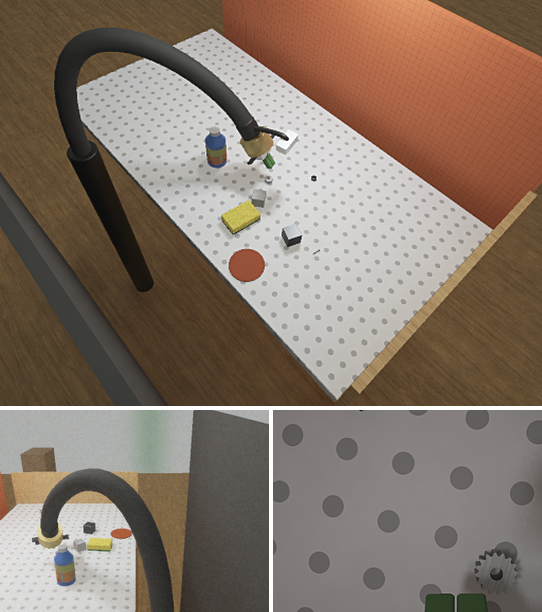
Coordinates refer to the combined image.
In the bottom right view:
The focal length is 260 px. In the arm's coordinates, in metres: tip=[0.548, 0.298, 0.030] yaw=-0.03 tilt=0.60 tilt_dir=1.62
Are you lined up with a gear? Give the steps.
Gear: pixel (498, 578)
Spot straight below the gripper: (458, 578)
Gap right in the picture: about 0.023 m
Gap up in the picture: about 0.003 m
Picture right, in the arm's axes = (cos(yaw), sin(yaw)) = (cos(-0.03), sin(-0.03)) = (1.000, -0.030)
Picture up, in the arm's axes = (-sin(yaw), cos(yaw)) = (0.030, 1.000)
Move = gap right * picture right + gap up * picture up = 0.023 * (1.000, -0.030) + 0.003 * (0.030, 1.000) = (0.023, 0.002) m
New position = tip + move = (0.548, 0.298) + (0.023, 0.002) = (0.571, 0.300) m
Length of the move = sqrt(0.023^2 + 0.002^2) = 0.023 m
Lined up (within 0.02 m)? 0.023 >= 0.02, so no
